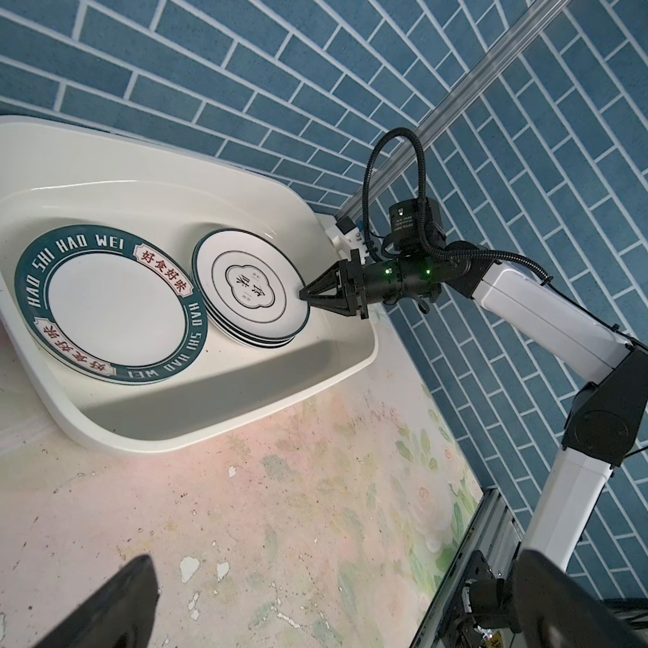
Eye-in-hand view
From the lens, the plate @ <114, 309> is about 15.1 in away.
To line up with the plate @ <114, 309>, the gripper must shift left.
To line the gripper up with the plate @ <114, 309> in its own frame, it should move 9.2 in left and 1.9 in down.
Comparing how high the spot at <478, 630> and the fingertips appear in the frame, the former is lower.
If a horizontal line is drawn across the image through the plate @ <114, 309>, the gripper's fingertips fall below it.
